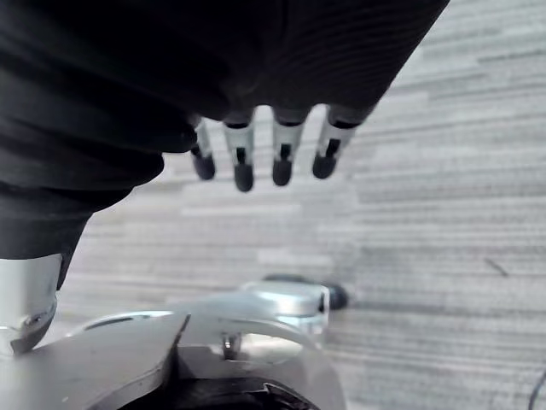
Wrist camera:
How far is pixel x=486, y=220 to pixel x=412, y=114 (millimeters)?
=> 262
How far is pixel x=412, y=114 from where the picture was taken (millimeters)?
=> 564
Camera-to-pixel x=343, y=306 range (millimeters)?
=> 526
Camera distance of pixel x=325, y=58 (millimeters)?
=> 67
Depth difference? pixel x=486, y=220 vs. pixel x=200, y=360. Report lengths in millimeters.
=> 317
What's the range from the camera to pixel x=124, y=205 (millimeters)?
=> 738
